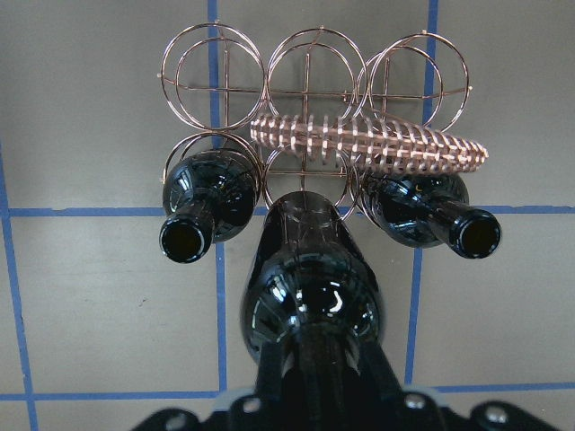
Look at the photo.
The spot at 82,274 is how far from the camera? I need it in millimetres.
Somewhere near 491mm.

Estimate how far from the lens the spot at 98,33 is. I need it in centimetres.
It's about 43.7cm away.

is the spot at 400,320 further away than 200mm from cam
Yes

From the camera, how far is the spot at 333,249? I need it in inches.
The camera is 8.1in from the spot at 333,249.

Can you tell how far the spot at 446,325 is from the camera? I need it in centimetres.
The camera is 52.0cm from the spot at 446,325.

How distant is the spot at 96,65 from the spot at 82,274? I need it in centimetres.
I get 23.9cm.

